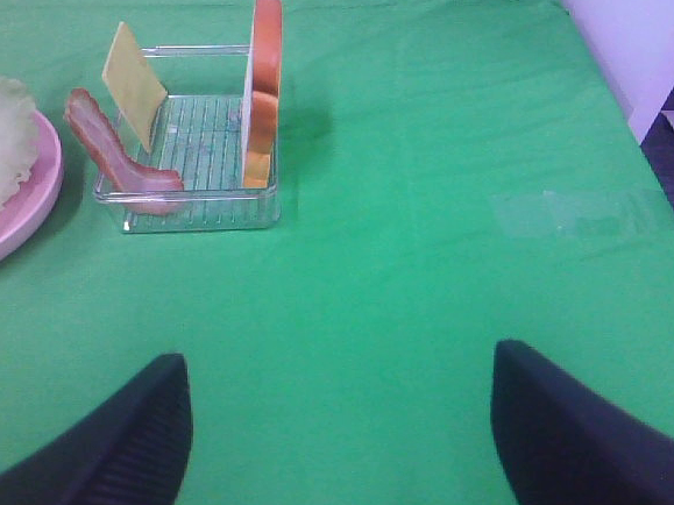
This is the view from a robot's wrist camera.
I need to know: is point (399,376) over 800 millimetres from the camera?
no

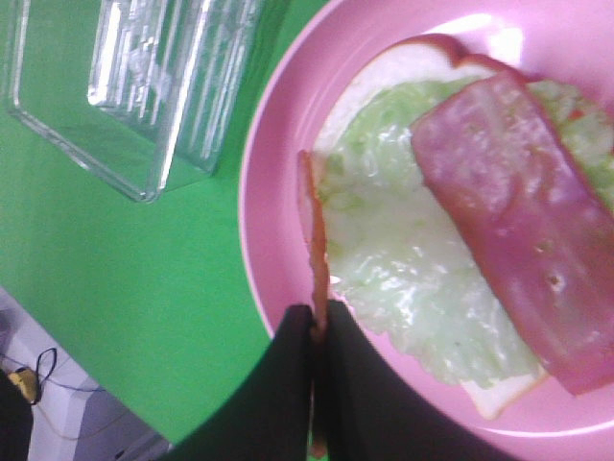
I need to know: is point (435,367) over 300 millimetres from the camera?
no

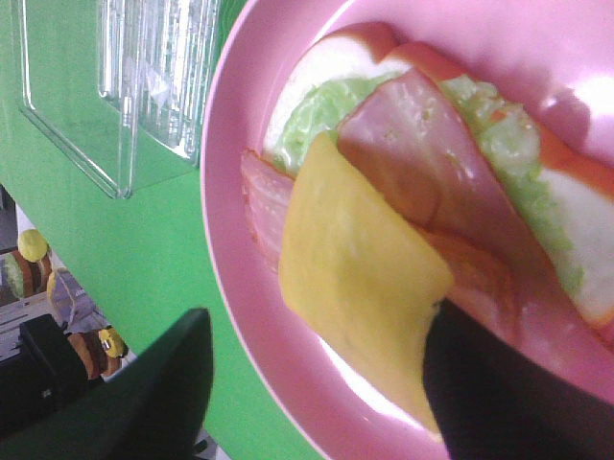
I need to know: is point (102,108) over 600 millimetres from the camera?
no

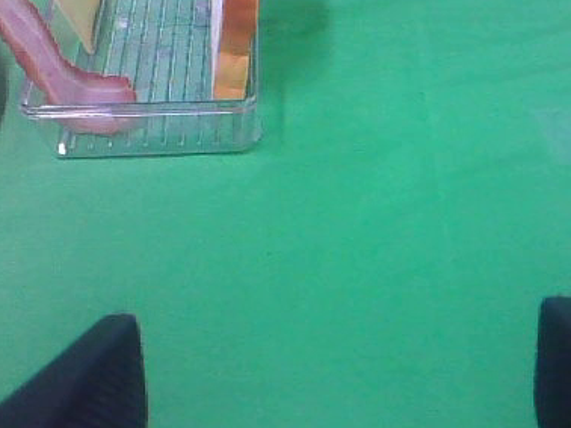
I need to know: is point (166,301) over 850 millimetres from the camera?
no

